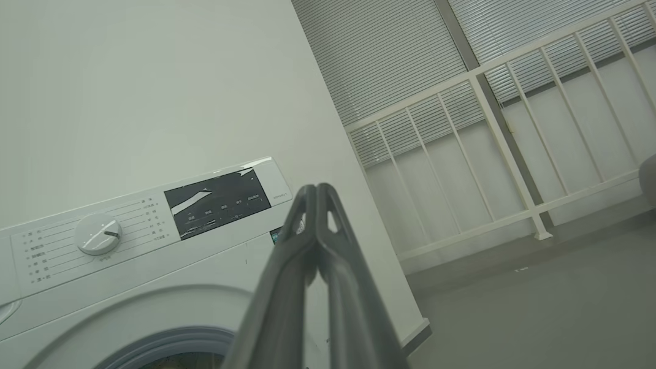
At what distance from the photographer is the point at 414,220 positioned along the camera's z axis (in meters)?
2.028

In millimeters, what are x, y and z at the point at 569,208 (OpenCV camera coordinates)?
(1500, 149, 1817)

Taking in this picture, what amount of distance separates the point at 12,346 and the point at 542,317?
4.863ft

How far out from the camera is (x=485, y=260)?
6.070 ft

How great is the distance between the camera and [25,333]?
0.351 meters

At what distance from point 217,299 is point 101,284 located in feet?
0.508

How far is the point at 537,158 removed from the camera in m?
1.807

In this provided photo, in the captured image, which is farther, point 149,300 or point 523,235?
point 523,235

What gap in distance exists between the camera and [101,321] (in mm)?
397

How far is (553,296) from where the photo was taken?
4.044 feet

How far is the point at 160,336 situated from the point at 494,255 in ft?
6.375

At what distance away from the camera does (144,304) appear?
1.388ft

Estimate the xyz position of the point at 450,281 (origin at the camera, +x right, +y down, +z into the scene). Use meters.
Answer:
(0.708, 0.566, 1.751)

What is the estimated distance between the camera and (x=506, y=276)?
61.69 inches

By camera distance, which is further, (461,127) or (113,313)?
(461,127)

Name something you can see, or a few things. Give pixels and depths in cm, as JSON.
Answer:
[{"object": "washing machine", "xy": [31, 309], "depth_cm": 35.8}]

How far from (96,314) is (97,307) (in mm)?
10

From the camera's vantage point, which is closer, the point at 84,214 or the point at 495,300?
the point at 84,214
